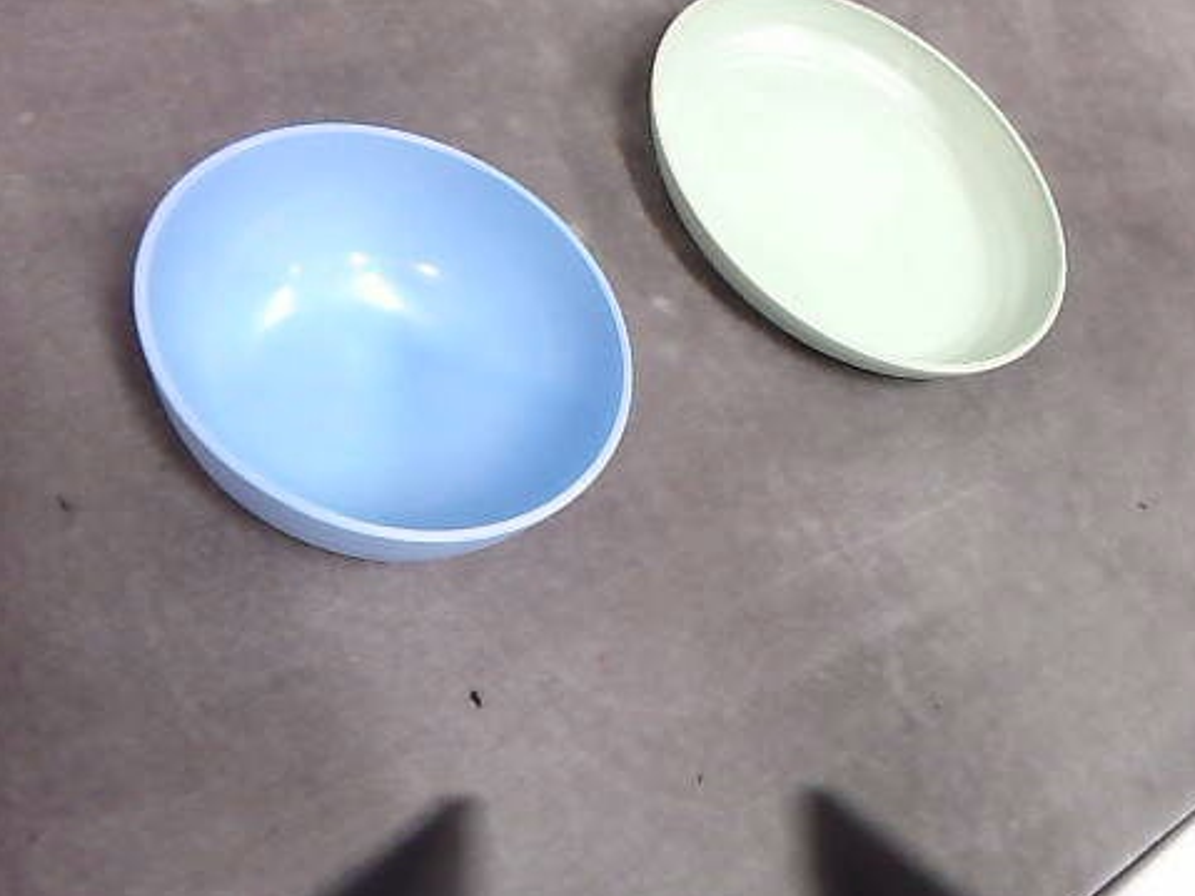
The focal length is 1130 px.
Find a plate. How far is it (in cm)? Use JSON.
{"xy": [856, 173], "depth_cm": 50.5}
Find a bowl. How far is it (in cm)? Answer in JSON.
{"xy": [385, 335], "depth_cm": 36.1}
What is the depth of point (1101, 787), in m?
0.416
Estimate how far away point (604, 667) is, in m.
0.355
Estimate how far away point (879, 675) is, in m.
0.397
